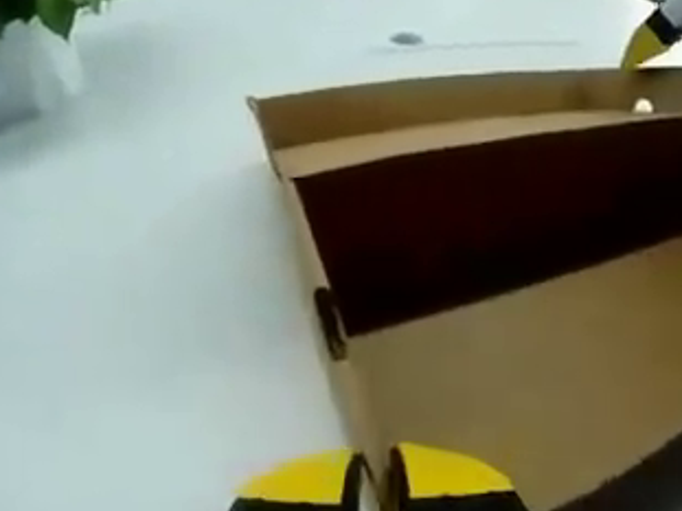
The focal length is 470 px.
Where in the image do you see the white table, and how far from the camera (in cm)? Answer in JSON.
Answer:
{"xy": [33, 358], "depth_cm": 24.0}

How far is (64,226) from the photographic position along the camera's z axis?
1.056 ft

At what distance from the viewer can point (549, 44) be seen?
0.520 m

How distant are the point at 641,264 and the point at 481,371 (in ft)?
0.478

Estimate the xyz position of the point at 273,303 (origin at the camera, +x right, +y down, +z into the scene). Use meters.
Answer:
(-0.039, 0.028, 0.264)

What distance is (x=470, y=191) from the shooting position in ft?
0.698

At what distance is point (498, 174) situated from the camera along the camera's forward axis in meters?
0.211

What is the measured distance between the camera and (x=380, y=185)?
199 millimetres

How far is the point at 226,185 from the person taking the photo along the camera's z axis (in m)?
0.341

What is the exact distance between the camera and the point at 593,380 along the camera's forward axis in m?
0.201

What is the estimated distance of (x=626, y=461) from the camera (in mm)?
166

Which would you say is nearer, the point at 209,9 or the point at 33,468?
the point at 33,468

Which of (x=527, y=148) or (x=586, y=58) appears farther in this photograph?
(x=586, y=58)

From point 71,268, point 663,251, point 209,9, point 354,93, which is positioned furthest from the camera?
point 209,9

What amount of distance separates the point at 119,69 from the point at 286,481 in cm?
60.4

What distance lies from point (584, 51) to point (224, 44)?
1.566 feet

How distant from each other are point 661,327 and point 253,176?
0.301 meters

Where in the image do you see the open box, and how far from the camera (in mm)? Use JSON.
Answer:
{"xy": [560, 292], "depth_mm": 242}

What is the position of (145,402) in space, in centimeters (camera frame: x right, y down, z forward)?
(-10.4, 7.8, 22.2)
